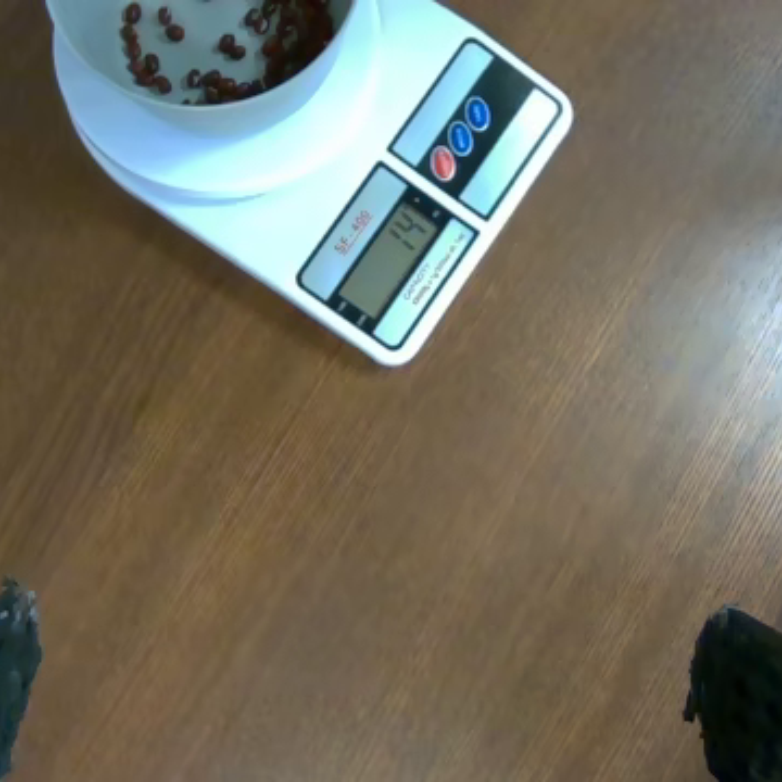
**How far do I shift left or right to line up with the bowl near (268, 109)? In cm, please. Tell me briefly.**
About 4.2 cm left.

**How far apart are the jaw tips and the scale near (355, 203)? In cm, please. Tell me briefly.**
Something like 24.9 cm.

**Looking at this photo, what's the depth of the bowl near (268, 109)? In cm, please. Answer in a sentence.**
I'd estimate 27.3 cm.

**Homework: in the wrist camera image, how far above or below the gripper axis is the bowl near (268, 109)? In cm, please. Answer in a sentence.**
Nudge it 5.1 cm up.

